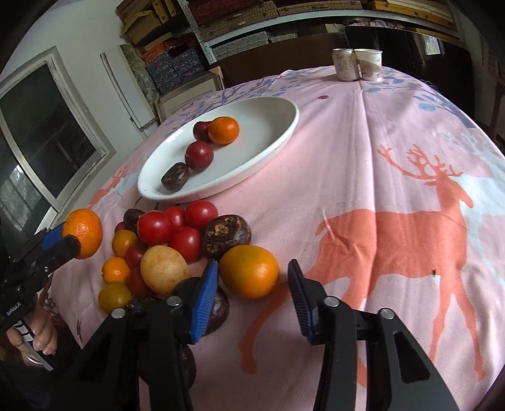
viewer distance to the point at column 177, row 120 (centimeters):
57.0
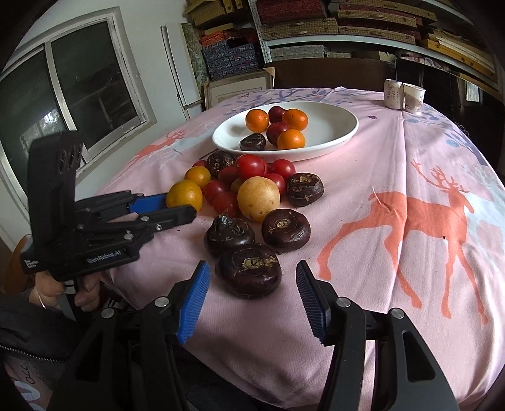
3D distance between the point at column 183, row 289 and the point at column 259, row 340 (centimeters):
5.6
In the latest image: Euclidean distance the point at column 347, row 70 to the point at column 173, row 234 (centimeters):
137.5
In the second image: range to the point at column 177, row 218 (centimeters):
16.1
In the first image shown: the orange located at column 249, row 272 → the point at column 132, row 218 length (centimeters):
16.4
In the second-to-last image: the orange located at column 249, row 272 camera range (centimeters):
10.9
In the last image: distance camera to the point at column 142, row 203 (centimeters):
18.1
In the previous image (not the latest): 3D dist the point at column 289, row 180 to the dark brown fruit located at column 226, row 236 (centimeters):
8.8
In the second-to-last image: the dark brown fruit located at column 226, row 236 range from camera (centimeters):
14.6
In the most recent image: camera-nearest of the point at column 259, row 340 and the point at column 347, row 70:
point at column 259, row 340
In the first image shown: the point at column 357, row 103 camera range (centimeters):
26.3
